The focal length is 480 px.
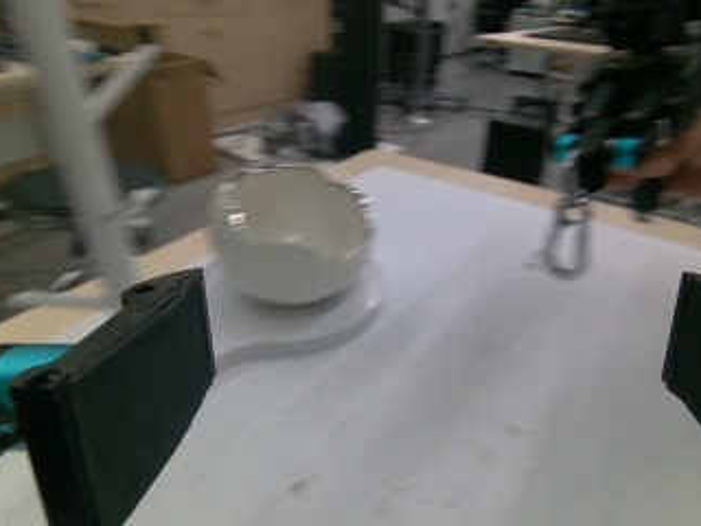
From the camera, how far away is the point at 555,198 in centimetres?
67.7

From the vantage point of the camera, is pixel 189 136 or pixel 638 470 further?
pixel 189 136

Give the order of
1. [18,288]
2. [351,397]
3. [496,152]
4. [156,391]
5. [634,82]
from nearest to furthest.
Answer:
[156,391], [634,82], [351,397], [18,288], [496,152]

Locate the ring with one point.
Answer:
(566,235)

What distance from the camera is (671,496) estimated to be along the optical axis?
271 millimetres

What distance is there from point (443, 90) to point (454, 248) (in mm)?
3762

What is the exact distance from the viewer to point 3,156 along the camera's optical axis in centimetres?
163.2

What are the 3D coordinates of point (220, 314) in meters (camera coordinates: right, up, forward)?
(-0.106, -0.042, 0.400)

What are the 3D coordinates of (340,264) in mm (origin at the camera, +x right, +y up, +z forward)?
(-7, -1, 368)

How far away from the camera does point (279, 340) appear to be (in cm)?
37.3

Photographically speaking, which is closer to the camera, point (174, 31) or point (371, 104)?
point (371, 104)

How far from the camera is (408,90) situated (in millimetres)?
3690

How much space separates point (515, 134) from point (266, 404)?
2.089m

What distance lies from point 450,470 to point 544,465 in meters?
0.061

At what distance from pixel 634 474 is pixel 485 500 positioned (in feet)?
0.330

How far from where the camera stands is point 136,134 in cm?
221.4

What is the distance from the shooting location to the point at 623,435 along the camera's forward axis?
0.309 meters

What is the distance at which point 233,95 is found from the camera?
2993 millimetres
